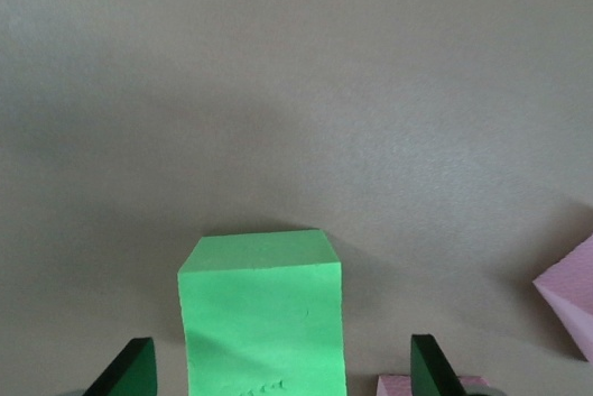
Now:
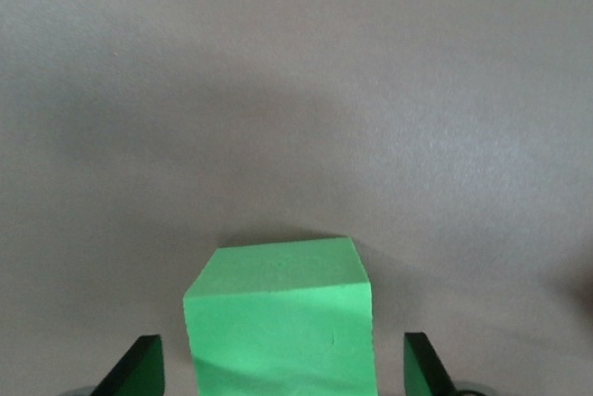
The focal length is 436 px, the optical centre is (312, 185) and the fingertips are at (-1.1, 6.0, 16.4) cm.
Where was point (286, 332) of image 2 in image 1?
[267, 305]
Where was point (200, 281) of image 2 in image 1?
[190, 260]
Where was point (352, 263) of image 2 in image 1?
[324, 248]
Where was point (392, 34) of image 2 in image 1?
[364, 52]
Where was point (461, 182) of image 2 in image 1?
[419, 183]
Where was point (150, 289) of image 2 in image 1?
[139, 273]
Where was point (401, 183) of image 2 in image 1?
[368, 183]
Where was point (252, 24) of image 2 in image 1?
[241, 36]
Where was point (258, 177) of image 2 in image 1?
[240, 174]
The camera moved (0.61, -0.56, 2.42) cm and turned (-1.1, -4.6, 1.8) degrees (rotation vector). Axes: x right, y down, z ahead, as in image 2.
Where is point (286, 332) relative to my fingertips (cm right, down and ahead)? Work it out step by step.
Match in image 1: (267, 305)
Lens distortion: small
Without the rotation = (267, 305) rotated by (1.1, 4.6, -1.8) degrees = (306, 296)
Disparity in y = 296 - 332 = -36 px
Pixels from centre = 296 - 185 = 111 px
Depth = (focal length × move down - pixels from centre × move ahead) / disparity = (436 × (-0.56) - 111 × 2.42) / (-36) = (-244.16 - 268.62) / (-36) = -512.78 / (-36) = 14.2 cm
Right of the camera = (x - centre x) × depth / focal length = (286 - 312) × 14.2 / 436 = -0.8 cm
Down from the camera = (y - centre y) × depth / focal length = (332 - 185) × 14.2 / 436 = 4.8 cm
From the fingertips = (right, down, depth) - fingertips = (-0.8, 4.8, 14.2) - (-1.1, 6.0, 16.4) = (0.3, -1.2, -2.2) cm
Between the fingers? maybe
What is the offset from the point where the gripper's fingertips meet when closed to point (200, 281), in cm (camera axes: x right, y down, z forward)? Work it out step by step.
Match in image 1: (190, 260)
Lens distortion: small
Without the rotation = (190, 260) rotated by (1.1, 4.6, -1.8) degrees = (230, 253)
Disparity in x = 230 - 200 = 30 px
Pixels from centre = 230 - 312 = -82 px
Depth = (focal length × move right - pixels from centre × move ahead) / disparity = (436 × 0.61 - (-82) × 2.42) / 30 = (265.96 - (-198.44)) / 30 = 464.4 / 30 = 15.5 cm
Right of the camera = (x - centre x) × depth / focal length = (200 - 312) × 15.5 / 436 = -4.0 cm
Down from the camera = (y - centre y) × depth / focal length = (281 - 185) × 15.5 / 436 = 3.4 cm
From the fingertips = (right, down, depth) - fingertips = (-4.0, 3.4, 15.5) - (-1.1, 6.0, 16.4) = (-2.9, -2.6, -0.9) cm
Between the fingers? no
